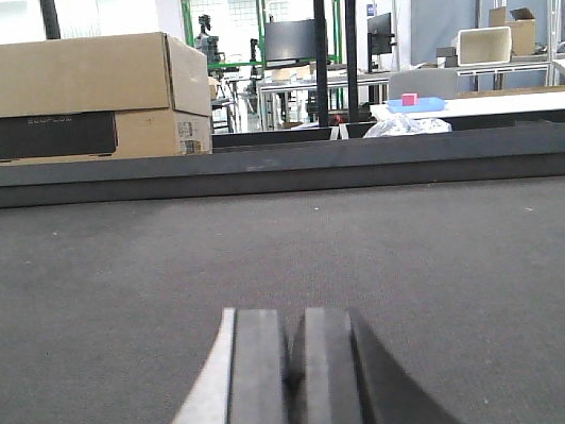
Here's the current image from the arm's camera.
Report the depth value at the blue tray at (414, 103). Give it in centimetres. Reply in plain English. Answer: The blue tray at (414, 103) sits about 219.4 cm away.
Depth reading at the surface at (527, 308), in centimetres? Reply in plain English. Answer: 46.3 cm.
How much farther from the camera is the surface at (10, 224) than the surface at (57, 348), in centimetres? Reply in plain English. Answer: The surface at (10, 224) is 40.3 cm farther back.
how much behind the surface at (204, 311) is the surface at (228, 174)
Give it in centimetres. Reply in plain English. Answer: By about 40.5 cm.
